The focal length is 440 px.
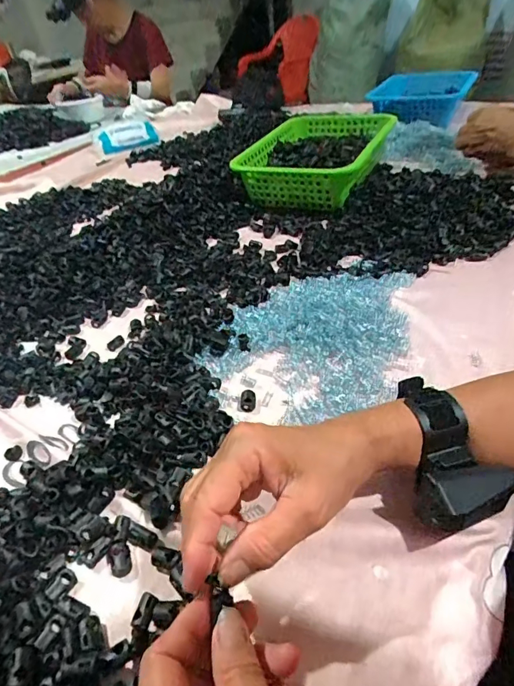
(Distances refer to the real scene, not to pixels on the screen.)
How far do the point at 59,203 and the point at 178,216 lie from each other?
270mm

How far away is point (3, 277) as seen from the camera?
57.3 centimetres

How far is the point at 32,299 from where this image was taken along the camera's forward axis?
553 millimetres

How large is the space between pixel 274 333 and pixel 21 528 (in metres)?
0.28

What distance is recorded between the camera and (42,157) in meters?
1.10

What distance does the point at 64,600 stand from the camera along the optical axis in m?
0.29

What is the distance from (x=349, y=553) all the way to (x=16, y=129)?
1436 mm

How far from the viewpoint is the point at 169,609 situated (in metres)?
0.28

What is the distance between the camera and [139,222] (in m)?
0.66

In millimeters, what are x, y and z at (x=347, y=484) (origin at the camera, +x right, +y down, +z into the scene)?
(54, 83, 260)

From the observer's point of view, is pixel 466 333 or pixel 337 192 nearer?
pixel 466 333

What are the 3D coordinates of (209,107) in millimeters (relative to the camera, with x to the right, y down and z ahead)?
(-144, -712, 1337)

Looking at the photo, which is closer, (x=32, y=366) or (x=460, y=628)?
(x=460, y=628)

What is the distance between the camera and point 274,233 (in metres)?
0.68

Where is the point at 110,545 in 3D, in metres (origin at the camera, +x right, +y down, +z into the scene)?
(-0.105, 0.145, 0.315)

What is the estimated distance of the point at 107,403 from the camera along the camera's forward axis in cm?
42.5

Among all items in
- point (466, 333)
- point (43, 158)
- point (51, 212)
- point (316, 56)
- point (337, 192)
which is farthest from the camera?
point (316, 56)

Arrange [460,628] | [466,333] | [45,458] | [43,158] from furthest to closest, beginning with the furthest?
[43,158] → [466,333] → [45,458] → [460,628]

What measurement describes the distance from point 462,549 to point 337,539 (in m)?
0.08

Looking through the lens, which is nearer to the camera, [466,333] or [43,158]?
[466,333]

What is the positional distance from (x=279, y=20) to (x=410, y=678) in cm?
220.8

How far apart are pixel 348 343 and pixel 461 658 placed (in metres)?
0.27

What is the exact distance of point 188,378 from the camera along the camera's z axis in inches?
17.22
